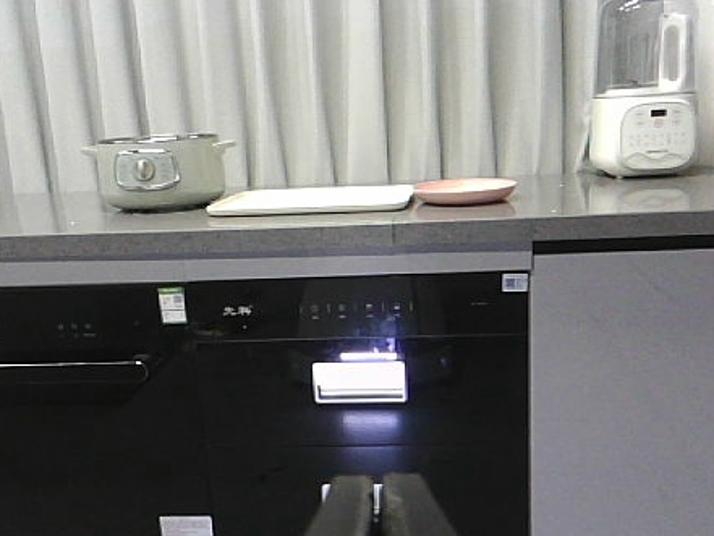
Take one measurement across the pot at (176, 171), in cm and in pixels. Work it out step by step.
Real size ≈ 24.6 cm
Edge pixels: (97, 176), (222, 169)
Apparent size = √((222 - 97)² + (176 - 169)²) = 125 px
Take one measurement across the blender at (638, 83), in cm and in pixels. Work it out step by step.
Real size ≈ 21.3 cm
Edge pixels: (596, 83), (693, 83)
Apparent size = 693 - 596 = 97 px
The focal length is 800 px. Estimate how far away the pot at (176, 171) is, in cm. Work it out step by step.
Distance from the camera = focal length × real size / apparent size = 800 × 24.6 / 125 = 157.4 cm
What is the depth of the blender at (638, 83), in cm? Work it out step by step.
Distance from the camera = focal length × real size / apparent size = 800 × 21.3 / 97 = 175.7 cm
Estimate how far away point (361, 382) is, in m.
1.424
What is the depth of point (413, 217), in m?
1.368
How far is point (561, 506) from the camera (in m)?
1.424
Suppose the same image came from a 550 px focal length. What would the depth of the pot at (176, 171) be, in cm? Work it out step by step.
Distance from the camera = focal length × real size / apparent size = 550 × 24.6 / 125 = 108.2 cm
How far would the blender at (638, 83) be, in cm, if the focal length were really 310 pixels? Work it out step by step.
Distance from the camera = focal length × real size / apparent size = 310 × 21.3 / 97 = 68.1 cm
